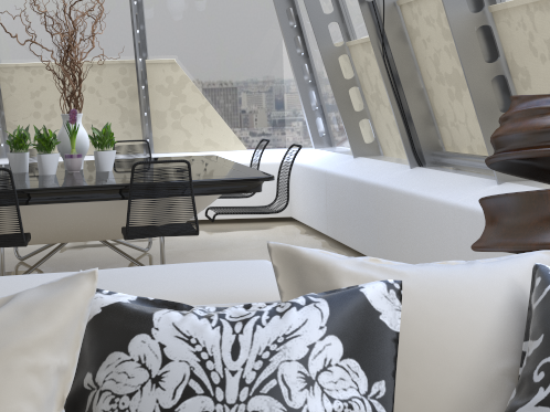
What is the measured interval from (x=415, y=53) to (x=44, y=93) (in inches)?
194

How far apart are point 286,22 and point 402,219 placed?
3981mm

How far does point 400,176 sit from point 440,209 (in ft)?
3.88

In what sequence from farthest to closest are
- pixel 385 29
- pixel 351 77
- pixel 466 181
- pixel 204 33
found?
1. pixel 204 33
2. pixel 351 77
3. pixel 385 29
4. pixel 466 181

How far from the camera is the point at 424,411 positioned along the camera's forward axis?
1669mm

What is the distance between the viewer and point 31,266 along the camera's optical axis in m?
7.90

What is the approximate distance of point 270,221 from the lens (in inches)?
402

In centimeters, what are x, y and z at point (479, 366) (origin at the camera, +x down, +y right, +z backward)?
(28, 36, -171)

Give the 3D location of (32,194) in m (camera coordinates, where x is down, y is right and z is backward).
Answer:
(-0.07, -1.47, -6.07)

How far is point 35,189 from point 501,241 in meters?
3.61

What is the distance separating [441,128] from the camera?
6.87 metres

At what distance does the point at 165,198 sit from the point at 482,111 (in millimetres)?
1925

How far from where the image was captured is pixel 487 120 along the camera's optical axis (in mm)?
5477

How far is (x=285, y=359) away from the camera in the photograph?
1556mm

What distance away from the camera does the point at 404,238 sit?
21.2 feet

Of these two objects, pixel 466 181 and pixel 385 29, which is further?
pixel 385 29

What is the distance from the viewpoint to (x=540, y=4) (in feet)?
15.7

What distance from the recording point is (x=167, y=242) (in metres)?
8.97

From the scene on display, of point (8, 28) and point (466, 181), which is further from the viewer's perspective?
point (8, 28)

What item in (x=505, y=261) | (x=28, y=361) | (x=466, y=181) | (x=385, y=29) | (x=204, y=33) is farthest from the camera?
(x=204, y=33)

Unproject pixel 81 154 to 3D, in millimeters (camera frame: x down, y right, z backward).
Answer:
(-391, -1439, -7382)

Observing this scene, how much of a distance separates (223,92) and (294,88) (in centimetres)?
75

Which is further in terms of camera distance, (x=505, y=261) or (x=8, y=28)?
(x=8, y=28)
